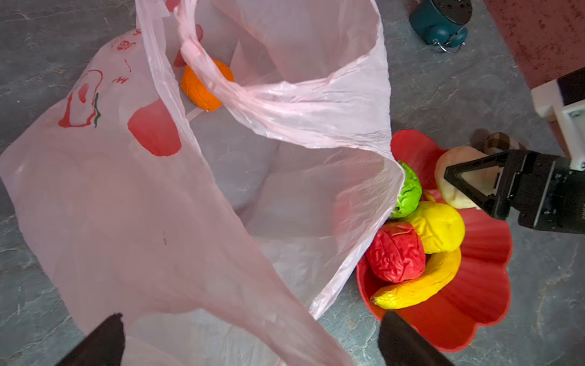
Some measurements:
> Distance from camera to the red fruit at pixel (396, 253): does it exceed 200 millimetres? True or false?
True
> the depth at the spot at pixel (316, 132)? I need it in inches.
5.5
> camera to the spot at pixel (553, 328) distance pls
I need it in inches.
18.5
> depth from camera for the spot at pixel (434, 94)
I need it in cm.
52.7
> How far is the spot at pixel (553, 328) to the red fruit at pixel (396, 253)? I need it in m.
0.310
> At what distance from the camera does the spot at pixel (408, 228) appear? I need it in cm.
36.0
